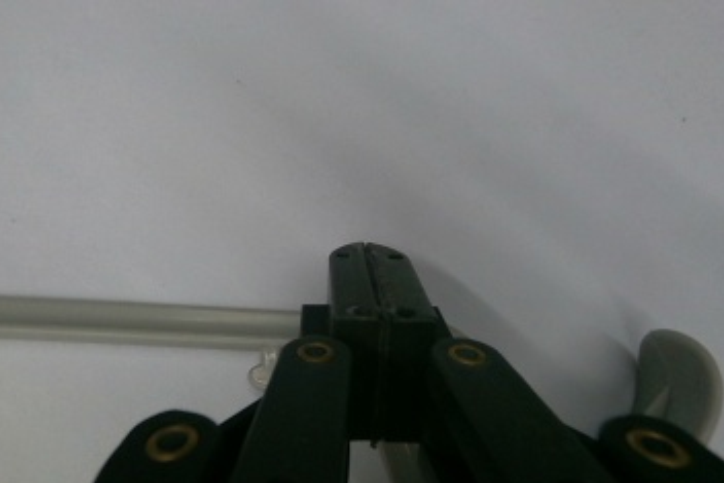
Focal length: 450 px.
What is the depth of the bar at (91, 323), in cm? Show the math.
True size ≈ 1.0 cm
Endpoints: (91, 339), (92, 300)
Size in the image = sqrt((92 - 91)^2 + (339 - 300)^2) = 39 px
Depth = focal length * true size / size in the image = 450 * 1.0 / 39 = 11.5 cm
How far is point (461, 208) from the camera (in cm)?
12.7
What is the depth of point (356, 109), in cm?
13.4
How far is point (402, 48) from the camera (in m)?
0.140
